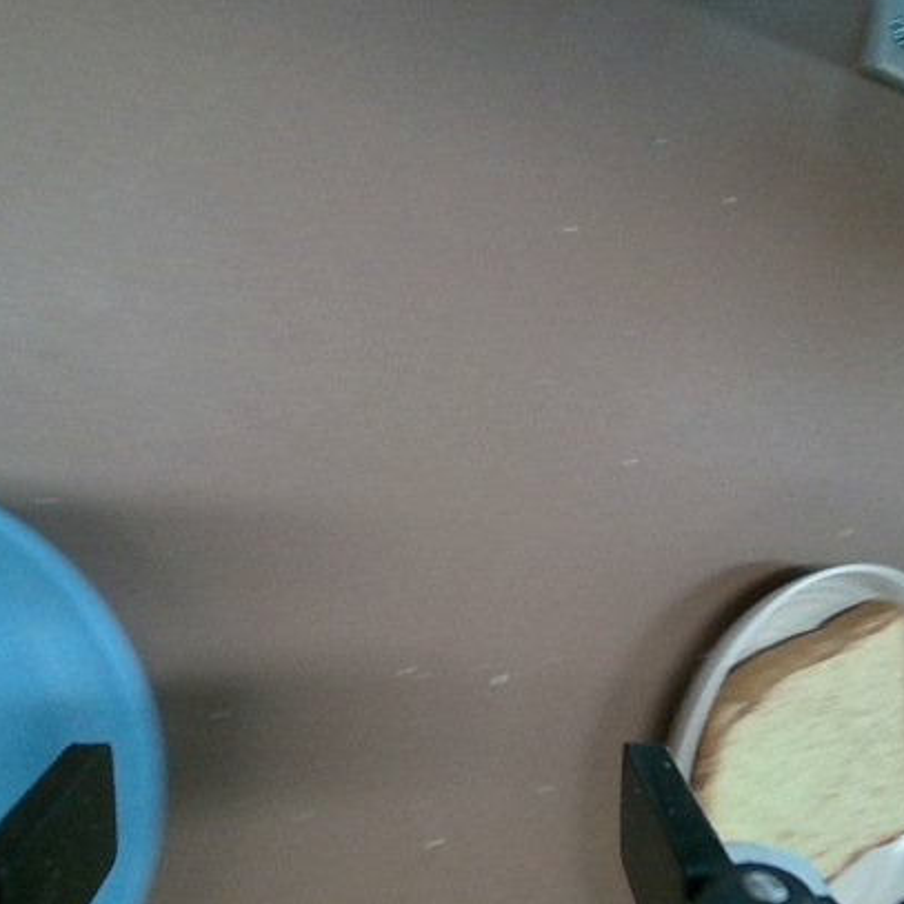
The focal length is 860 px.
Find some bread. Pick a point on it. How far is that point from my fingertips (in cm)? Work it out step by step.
Where the fingertips would meet: pixel (371, 761), depth ≈ 16.4 cm
Bread: pixel (809, 747), depth ≈ 37.4 cm
Ahead = object depth - fingertip depth = 37.4 - 16.4 = 21.0 cm
Right of the fingertips ≈ 17.8 cm
Down from the fingertips ≈ 7.4 cm
Straight-line distance = sqrt(ahead^2 + right^2 + down^2) = sqrt(21.0^2 + 17.8^2 + 7.4^2) = 28.5 cm
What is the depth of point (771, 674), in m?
0.363
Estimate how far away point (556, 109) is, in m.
0.330
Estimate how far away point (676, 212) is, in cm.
35.9
